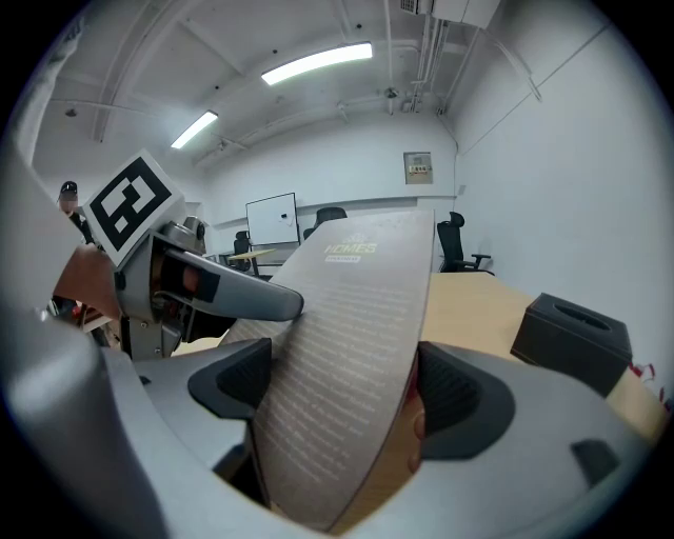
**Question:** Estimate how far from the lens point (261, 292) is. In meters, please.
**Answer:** Somewhere near 0.104m.

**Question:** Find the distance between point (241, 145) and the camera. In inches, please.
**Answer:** Approximately 98.4in.

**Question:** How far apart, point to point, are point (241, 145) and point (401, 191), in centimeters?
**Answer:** I get 332.3cm.

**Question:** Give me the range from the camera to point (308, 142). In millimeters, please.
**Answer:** Close to 2412mm.

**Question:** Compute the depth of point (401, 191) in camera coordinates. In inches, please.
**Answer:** Estimated at 90.2in.

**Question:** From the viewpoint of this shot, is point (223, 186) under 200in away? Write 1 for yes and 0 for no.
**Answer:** 1

